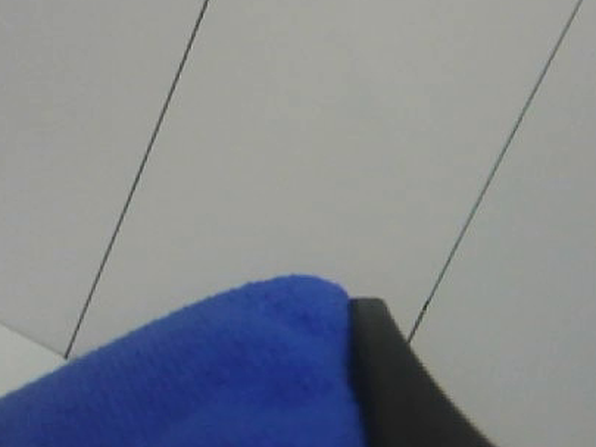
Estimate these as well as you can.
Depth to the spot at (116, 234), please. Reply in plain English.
Along the camera's viewing axis, the spot at (116, 234) is 885 mm out.

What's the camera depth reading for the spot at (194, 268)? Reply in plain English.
The camera is separated from the spot at (194, 268) by 868 mm.

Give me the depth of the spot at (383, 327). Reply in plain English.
In camera coordinates, the spot at (383, 327) has a depth of 107 mm.

